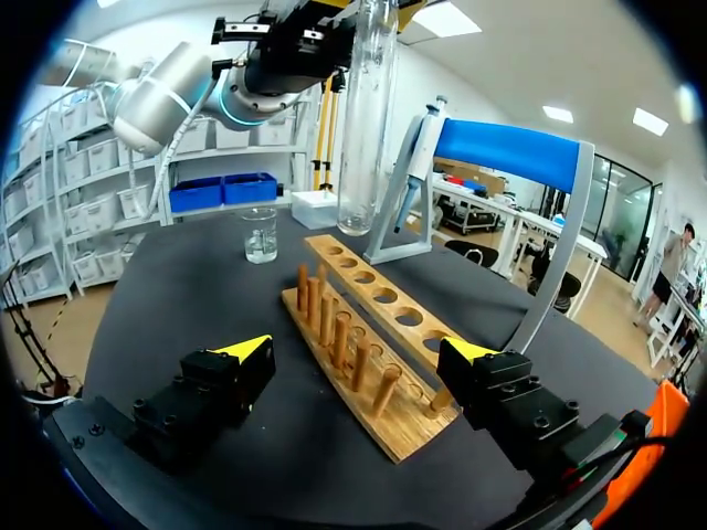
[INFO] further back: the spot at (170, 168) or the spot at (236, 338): the spot at (170, 168)
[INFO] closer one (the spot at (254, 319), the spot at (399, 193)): the spot at (254, 319)
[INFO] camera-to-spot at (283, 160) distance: 211.0 cm
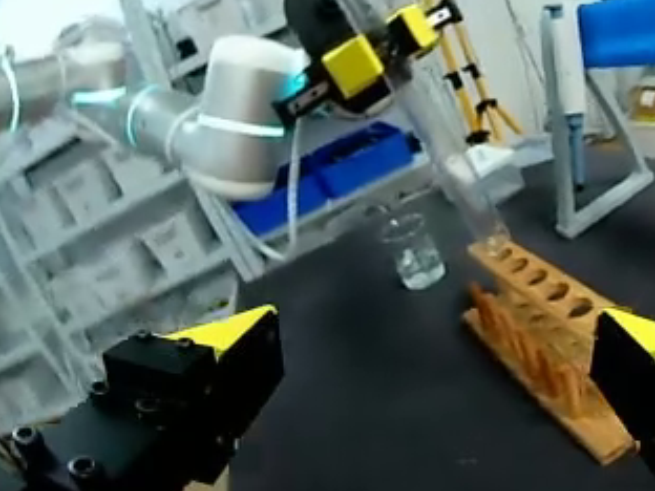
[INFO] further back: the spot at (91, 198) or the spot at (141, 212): the spot at (141, 212)
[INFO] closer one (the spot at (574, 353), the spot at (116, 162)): the spot at (574, 353)
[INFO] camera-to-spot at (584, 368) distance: 30.9 cm
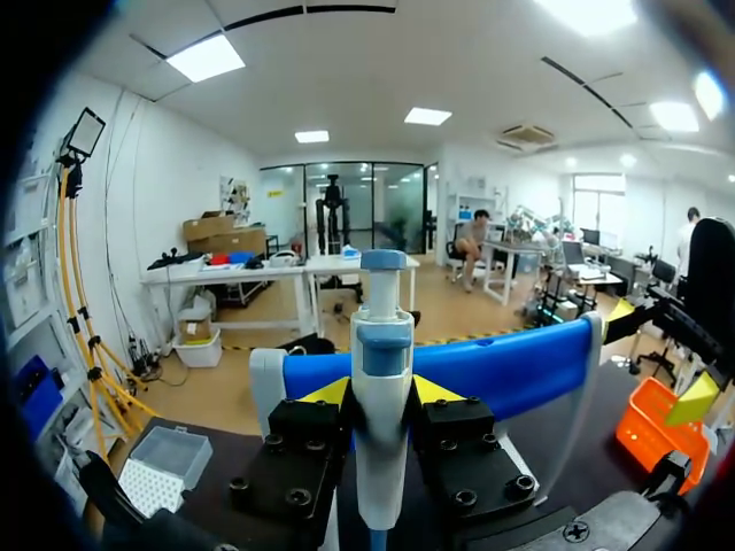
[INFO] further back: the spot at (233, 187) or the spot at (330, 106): the spot at (233, 187)
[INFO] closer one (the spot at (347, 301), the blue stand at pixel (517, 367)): the blue stand at pixel (517, 367)
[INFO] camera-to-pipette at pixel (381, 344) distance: 8.6 cm
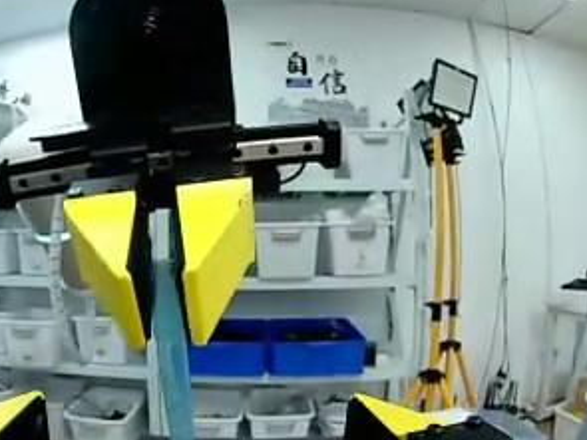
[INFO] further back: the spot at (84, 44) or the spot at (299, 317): the spot at (299, 317)
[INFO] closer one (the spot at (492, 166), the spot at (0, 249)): the spot at (0, 249)
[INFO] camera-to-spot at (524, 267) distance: 246.9 cm
